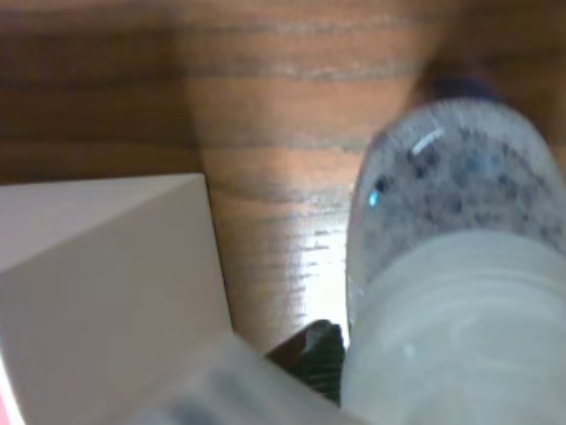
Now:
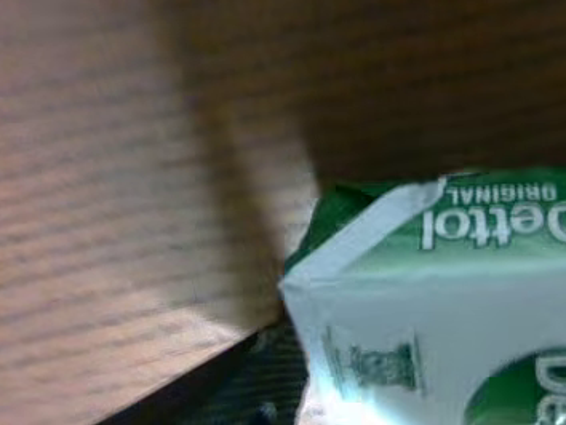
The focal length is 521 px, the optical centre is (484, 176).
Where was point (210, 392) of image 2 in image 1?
on the gripper
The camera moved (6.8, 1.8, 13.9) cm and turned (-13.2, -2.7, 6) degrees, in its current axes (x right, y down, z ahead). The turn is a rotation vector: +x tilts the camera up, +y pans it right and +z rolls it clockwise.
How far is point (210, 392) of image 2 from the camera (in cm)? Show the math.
Match in image 1: it moves with the camera, so can't triangulate
Depth by eye: about 6.6 cm
